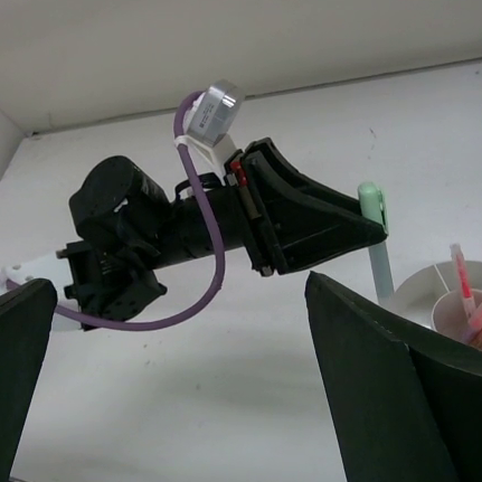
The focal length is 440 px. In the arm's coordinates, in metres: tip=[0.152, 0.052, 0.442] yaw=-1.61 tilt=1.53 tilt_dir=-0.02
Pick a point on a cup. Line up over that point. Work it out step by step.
Cup: at (450, 320)
Spot straight below the gripper: (355, 472)
Gap right in the picture ~ 0.122 m
Gap up in the picture ~ 0.103 m
Picture right, in the arm's axes = (cos(yaw), sin(yaw)) = (cos(-1.61), sin(-1.61)) = (-0.039, -0.999)
Picture up, in the arm's axes = (-sin(yaw), cos(yaw)) = (0.999, -0.039)
Move = gap right * picture right + gap up * picture up = 0.122 * (-0.039, -0.999) + 0.103 * (0.999, -0.039) = (0.098, -0.126) m
Target = tip + move = (0.152, 0.052) + (0.098, -0.126) = (0.250, -0.074) m
Length of the move = sqrt(0.098**2 + (-0.126)**2) = 0.160 m
Lined up to begin with (within 0.02 m)? 0.160 >= 0.02, so no
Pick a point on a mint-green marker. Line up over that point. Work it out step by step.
Mint-green marker: at (372, 201)
Spot straight below the gripper: (355, 472)
Gap right in the picture ~ 0.079 m
Gap up in the picture ~ 0.139 m
Picture right, in the arm's axes = (cos(yaw), sin(yaw)) = (cos(-1.61), sin(-1.61)) = (-0.039, -0.999)
Picture up, in the arm's axes = (-sin(yaw), cos(yaw)) = (0.999, -0.039)
Move = gap right * picture right + gap up * picture up = 0.079 * (-0.039, -0.999) + 0.139 * (0.999, -0.039) = (0.136, -0.084) m
Target = tip + move = (0.152, 0.052) + (0.136, -0.084) = (0.288, -0.032) m
Length of the move = sqrt(0.136**2 + (-0.084)**2) = 0.160 m
Lined up to begin with (within 0.02 m)? 0.160 >= 0.02, so no
